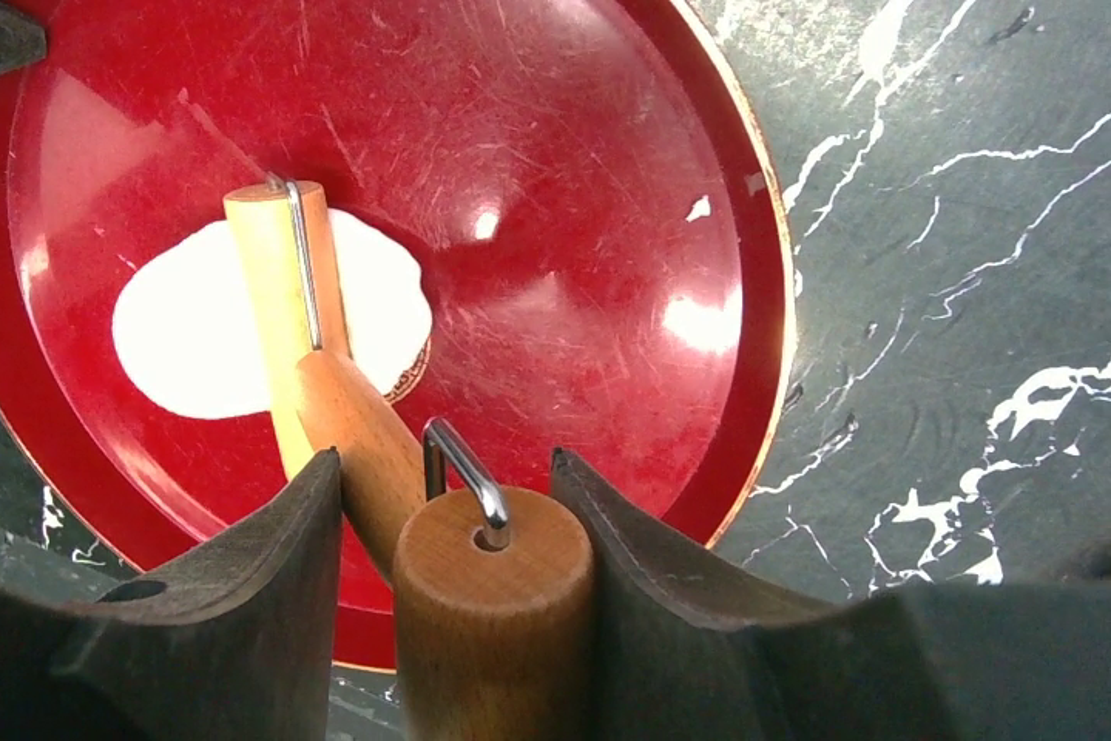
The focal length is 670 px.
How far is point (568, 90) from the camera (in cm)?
19.8
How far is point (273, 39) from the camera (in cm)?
21.1
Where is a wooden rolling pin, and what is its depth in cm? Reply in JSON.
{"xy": [489, 590], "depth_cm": 9.0}
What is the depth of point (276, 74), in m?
0.216
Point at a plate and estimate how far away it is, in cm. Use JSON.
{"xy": [525, 131], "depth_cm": 20.6}
